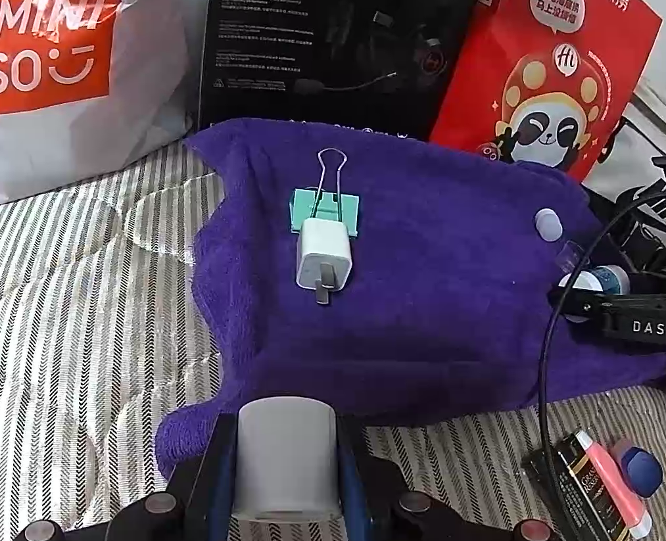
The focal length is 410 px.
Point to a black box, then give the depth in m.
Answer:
(582, 491), 0.163 m

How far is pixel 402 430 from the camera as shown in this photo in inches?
7.02

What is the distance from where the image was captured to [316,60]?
0.931 feet

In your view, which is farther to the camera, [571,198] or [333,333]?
[571,198]

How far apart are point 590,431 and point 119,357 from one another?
275 mm

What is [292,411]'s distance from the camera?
0.327 ft

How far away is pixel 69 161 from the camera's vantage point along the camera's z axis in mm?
221

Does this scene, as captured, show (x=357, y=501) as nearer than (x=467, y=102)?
Yes

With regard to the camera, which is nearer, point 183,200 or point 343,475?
point 343,475

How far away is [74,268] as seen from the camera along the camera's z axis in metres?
0.197

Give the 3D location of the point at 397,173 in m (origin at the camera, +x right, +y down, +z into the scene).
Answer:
(0.052, -0.078, 0.313)

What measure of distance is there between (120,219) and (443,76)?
0.284m

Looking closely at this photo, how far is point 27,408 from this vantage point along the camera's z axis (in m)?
0.137

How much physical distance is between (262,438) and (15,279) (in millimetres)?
191

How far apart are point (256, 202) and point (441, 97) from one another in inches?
8.41

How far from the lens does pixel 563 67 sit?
0.308 meters

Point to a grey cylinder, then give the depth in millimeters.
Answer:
(286, 465), 91 millimeters

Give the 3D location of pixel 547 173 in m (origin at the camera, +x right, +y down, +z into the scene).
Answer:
(0.218, -0.103, 0.361)

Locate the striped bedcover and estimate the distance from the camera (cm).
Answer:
(29,327), 16.4 cm

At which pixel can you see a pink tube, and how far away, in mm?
(615, 484), 168 mm

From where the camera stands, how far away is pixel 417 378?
157 mm
